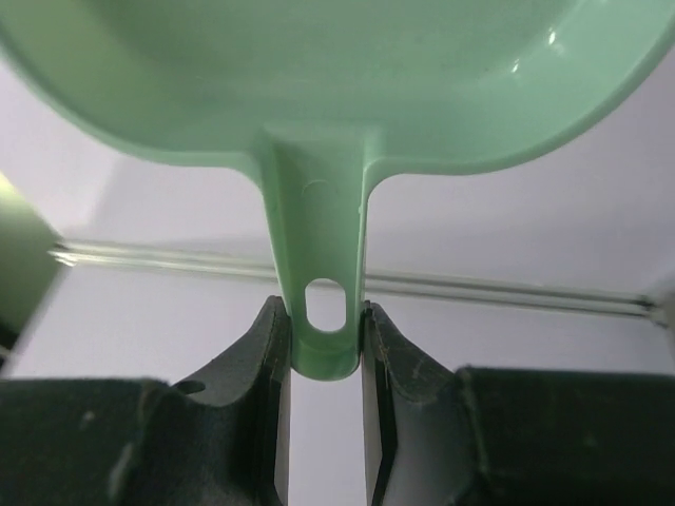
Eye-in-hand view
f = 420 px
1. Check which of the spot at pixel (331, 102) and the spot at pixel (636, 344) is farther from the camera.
spot at pixel (636, 344)
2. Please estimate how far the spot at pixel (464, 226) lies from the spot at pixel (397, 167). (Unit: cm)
47.1
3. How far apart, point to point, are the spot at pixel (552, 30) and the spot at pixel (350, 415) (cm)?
55.6
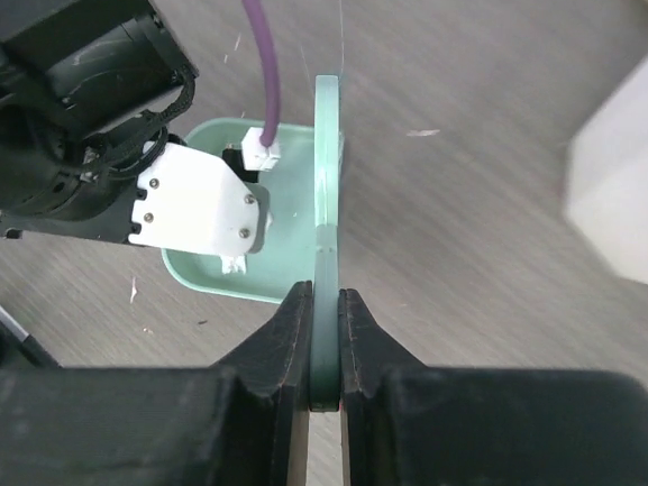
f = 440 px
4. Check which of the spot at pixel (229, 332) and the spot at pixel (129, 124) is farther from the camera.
spot at pixel (229, 332)
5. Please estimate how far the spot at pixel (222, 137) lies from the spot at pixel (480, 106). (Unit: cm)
21.4
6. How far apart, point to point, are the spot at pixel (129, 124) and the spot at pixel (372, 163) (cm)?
20.5
